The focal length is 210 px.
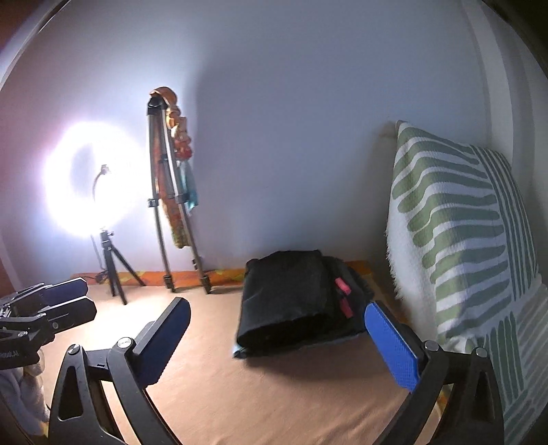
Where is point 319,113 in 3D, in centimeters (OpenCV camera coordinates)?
(10.4, -28.0, 42.5)

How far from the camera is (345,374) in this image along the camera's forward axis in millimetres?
279

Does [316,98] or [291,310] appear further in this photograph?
[316,98]

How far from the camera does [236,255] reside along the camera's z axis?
574 mm

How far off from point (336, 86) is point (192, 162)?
38.8 centimetres

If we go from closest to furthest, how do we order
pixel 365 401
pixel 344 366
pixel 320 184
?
pixel 365 401, pixel 344 366, pixel 320 184

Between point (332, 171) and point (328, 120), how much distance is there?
12.7 centimetres

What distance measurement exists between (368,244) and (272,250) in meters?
0.283

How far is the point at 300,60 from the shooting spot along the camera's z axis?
36.1cm

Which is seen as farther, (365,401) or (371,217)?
(371,217)

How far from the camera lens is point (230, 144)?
0.447 metres

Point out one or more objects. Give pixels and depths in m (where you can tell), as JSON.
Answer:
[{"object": "green-and-white striped pillow", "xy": [456, 223], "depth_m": 0.296}, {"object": "bright ring light", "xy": [92, 180]}, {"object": "red tag", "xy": [347, 309], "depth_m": 0.313}]

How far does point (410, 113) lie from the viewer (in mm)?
413

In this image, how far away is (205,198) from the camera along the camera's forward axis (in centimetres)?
50.0

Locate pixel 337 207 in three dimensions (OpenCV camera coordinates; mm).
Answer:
(161, -71, 527)

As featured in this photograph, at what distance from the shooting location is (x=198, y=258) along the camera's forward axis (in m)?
0.458

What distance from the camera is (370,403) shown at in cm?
22.1

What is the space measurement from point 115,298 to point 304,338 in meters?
0.524
